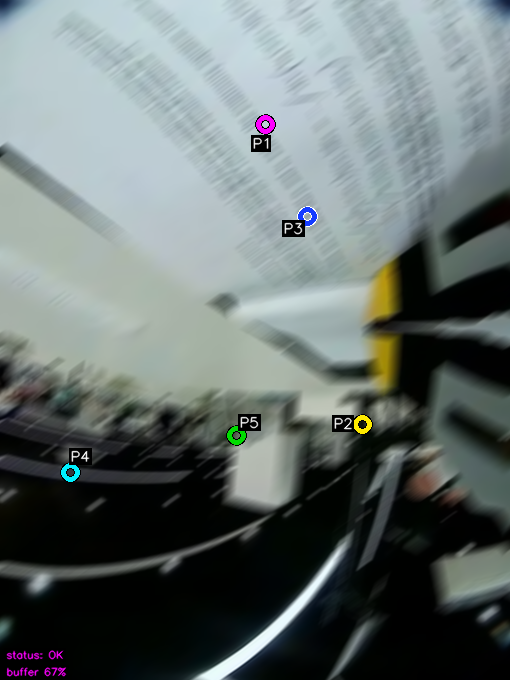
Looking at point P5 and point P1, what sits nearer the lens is point P1.
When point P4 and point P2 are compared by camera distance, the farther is point P4.
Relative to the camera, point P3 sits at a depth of 68 mm.
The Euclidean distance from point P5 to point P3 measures 3978 mm.
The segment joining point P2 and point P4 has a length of 5226 mm.
